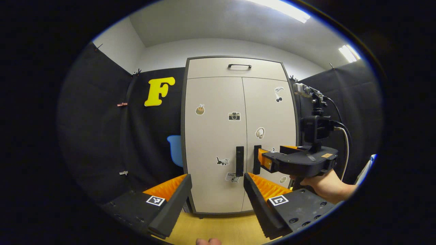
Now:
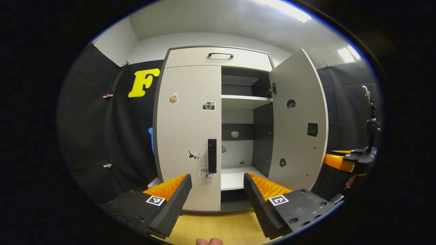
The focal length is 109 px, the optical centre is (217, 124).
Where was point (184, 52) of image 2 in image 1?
[204, 63]
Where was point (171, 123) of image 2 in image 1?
[200, 133]
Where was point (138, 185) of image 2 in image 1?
hidden
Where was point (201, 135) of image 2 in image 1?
[228, 143]
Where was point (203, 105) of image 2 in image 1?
[229, 116]
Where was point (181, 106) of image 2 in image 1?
[208, 117]
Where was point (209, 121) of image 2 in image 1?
[236, 131]
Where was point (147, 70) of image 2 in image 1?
[161, 78]
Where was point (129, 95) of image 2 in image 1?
[145, 104]
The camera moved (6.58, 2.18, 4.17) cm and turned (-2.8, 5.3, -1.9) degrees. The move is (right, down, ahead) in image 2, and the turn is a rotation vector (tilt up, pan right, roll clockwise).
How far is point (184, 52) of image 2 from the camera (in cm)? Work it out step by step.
In image 1: (204, 63)
Lens distortion: too large to triangulate
Depth by eye ≈ 41.7 cm
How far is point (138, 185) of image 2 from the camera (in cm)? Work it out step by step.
In image 1: hidden, so can't triangulate
Depth by eye ≈ 70.7 cm
